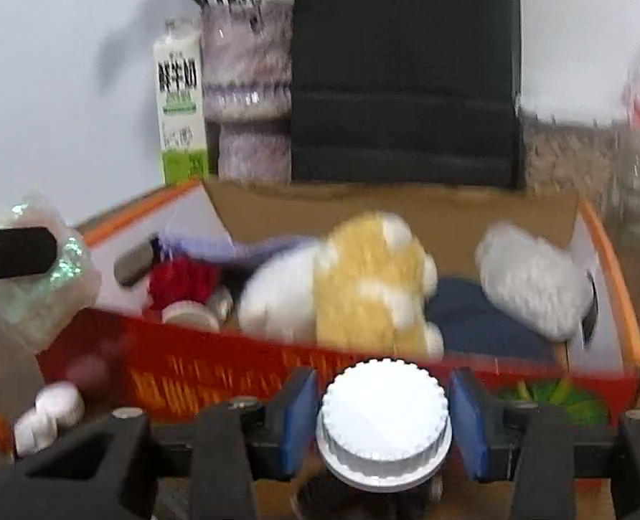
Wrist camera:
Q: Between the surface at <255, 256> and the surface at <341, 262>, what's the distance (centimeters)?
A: The actual distance between the surface at <255, 256> and the surface at <341, 262> is close to 8.9 cm.
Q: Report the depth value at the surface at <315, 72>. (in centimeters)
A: In camera coordinates, the surface at <315, 72> has a depth of 57.7 cm.
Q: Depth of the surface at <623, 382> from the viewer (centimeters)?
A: The range from the camera to the surface at <623, 382> is 17.5 cm.
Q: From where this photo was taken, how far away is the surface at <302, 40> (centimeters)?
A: From the lens, the surface at <302, 40> is about 56.9 cm away.
